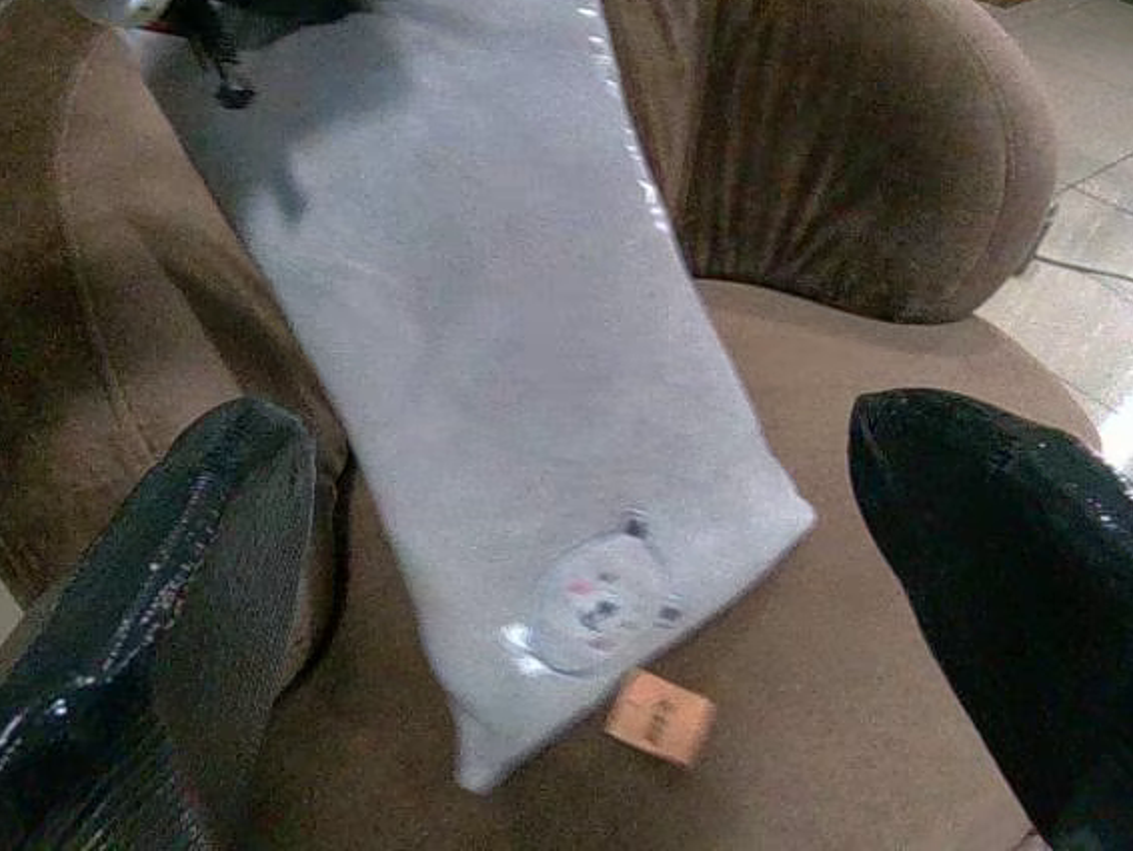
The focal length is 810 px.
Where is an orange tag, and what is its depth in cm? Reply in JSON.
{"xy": [663, 717], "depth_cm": 45.0}
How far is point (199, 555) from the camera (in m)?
0.067
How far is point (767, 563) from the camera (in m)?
0.502
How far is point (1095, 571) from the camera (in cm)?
6.4
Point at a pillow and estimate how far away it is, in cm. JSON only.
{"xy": [503, 349], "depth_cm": 44.9}
